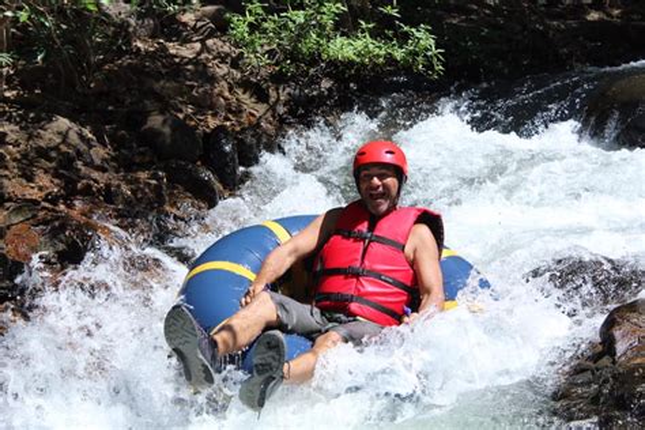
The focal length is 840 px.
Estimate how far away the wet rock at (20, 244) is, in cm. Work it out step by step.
Edge pixels: (23, 222), (23, 262)
Real size ≈ 24.7 cm
Size in pixels = 262 - 222 = 40 px
Depth = focal length * real size / size in pixels = 840 * 24.7 / 40 = 518.7 cm
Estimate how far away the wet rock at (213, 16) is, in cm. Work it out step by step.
Edge pixels: (199, 18), (227, 18)
Real size ≈ 29.5 cm
Size in pixels = 227 - 199 = 28 px
Depth = focal length * real size / size in pixels = 840 * 29.5 / 28 = 885.0 cm
